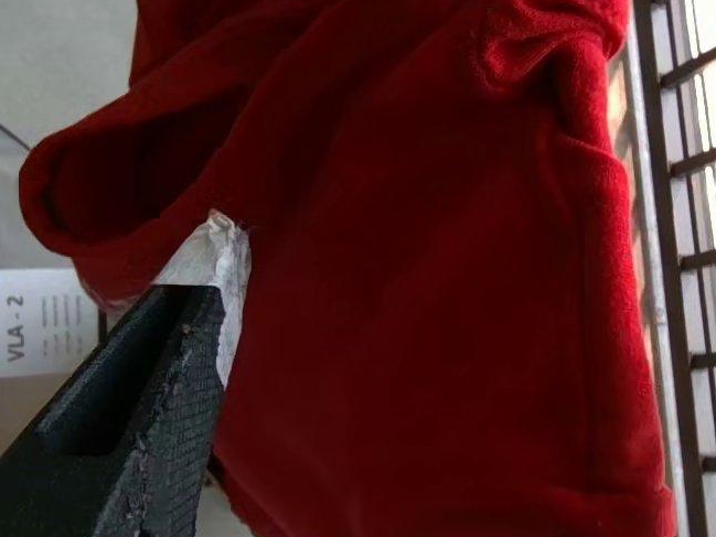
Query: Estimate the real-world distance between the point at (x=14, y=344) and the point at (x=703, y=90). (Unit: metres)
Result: 0.868 m.
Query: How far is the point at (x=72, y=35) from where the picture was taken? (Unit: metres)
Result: 1.029 m.
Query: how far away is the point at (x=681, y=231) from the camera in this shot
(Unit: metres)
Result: 0.888 m.
